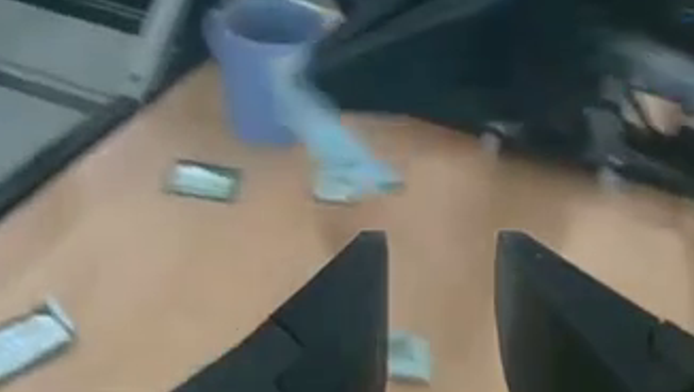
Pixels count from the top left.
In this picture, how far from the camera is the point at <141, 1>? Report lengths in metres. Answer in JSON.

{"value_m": 0.732}

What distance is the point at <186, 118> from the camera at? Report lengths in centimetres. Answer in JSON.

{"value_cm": 61.2}

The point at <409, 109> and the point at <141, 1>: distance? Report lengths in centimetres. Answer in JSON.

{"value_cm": 60.6}

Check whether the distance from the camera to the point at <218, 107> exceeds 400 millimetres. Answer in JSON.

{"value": true}

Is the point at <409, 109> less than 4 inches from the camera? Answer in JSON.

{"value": false}

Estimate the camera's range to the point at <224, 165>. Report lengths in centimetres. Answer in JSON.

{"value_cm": 56.3}

